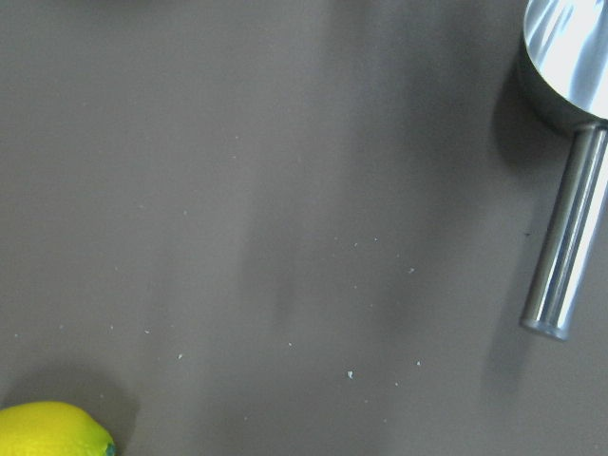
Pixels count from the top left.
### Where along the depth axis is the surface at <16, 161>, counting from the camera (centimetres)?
28

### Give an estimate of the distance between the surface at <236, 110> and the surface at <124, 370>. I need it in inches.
7

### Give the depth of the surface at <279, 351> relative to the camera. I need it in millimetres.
248

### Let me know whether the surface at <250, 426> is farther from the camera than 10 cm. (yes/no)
Yes

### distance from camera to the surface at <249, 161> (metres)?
0.26

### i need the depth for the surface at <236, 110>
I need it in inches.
10

